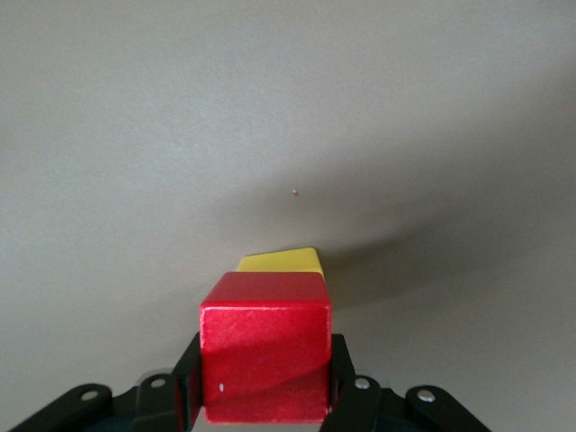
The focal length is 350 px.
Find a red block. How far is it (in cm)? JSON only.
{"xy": [265, 321], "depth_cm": 13.2}
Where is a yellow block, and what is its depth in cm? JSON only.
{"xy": [294, 260], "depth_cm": 21.7}
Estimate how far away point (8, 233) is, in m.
0.235
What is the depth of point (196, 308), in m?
0.245
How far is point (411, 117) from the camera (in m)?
0.226
